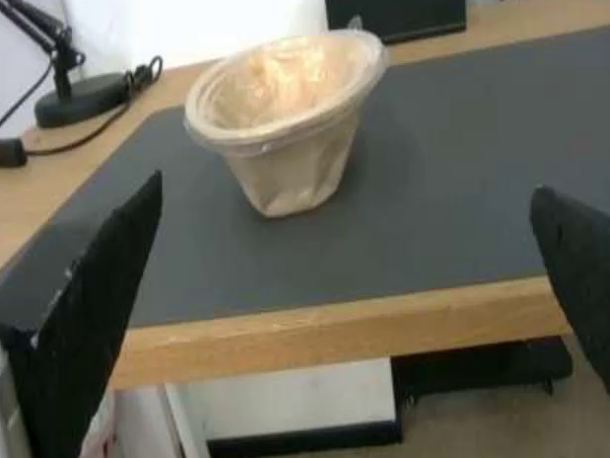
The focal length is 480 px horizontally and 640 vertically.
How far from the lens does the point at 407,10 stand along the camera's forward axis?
667 mm

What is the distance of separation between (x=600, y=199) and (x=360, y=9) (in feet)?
1.470

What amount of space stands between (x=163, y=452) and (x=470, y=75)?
1.051m

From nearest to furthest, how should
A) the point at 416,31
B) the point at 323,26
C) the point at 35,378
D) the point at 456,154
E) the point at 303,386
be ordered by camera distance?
the point at 35,378
the point at 456,154
the point at 416,31
the point at 323,26
the point at 303,386

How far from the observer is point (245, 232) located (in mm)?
355

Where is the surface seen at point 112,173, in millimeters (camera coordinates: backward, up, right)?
(-492, 43, -197)

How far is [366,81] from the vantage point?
1.004ft

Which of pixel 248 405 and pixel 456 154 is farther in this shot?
pixel 248 405

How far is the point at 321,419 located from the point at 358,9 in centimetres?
81.8

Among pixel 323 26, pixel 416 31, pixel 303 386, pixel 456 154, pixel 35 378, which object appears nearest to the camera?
pixel 35 378

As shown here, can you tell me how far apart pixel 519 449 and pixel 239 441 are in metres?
0.684

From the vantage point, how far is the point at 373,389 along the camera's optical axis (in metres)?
1.192

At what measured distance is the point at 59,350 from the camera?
83mm

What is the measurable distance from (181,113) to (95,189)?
0.178m

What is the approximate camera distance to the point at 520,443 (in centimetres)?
113.7

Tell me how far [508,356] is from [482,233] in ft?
3.620

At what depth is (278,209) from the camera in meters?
0.344

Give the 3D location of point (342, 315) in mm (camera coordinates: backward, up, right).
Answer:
(-268, -36, 21)

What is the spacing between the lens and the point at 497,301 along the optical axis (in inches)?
9.99

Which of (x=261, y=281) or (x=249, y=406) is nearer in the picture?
(x=261, y=281)

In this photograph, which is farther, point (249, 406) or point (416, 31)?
point (249, 406)

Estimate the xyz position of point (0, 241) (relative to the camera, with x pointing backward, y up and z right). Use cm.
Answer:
(-42.2, -0.8, -26.8)

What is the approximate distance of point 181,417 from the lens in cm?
117.3
